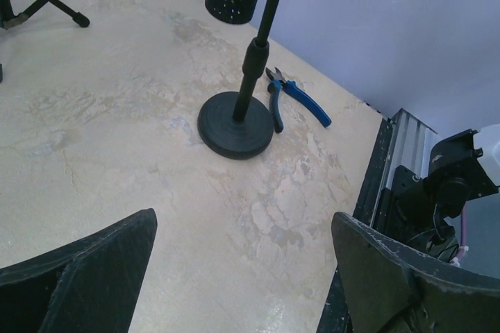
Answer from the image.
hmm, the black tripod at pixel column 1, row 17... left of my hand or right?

With respect to the fingers, the black tripod at pixel column 1, row 17 is located on the left.

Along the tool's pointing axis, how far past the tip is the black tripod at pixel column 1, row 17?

The along-axis distance from the fingertips to the black tripod at pixel column 1, row 17 works out to 12.1 inches.

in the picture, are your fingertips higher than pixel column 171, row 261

Yes.

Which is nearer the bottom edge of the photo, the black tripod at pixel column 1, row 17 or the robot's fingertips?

The robot's fingertips are closer to the bottom edge than the black tripod at pixel column 1, row 17.

